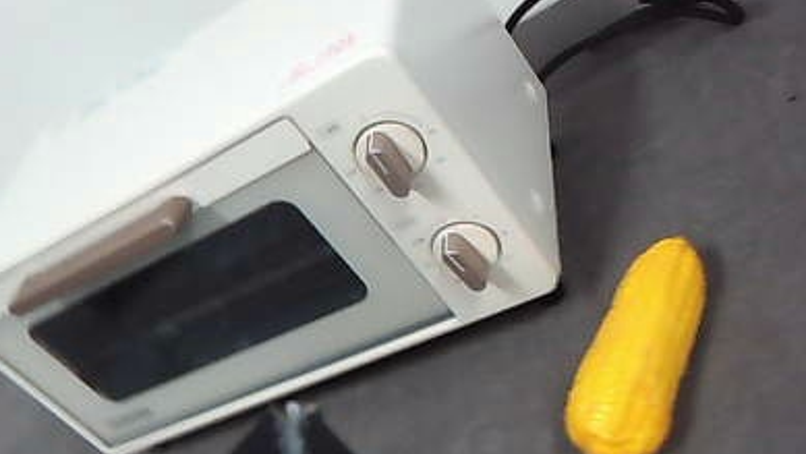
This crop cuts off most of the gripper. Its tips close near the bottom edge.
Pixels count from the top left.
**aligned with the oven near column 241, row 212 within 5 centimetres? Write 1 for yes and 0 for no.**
0

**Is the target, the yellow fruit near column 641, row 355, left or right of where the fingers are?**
Right.

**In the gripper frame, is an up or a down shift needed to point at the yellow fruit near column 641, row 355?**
It's down.

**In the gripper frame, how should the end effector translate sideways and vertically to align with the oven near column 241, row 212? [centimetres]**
You'd move 3.0 centimetres to the left and 9.3 centimetres down.

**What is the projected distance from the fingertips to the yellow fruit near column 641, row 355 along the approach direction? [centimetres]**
About 27.6 centimetres along the axis.

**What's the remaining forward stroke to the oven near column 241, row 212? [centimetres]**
37.2 centimetres along the approach axis.

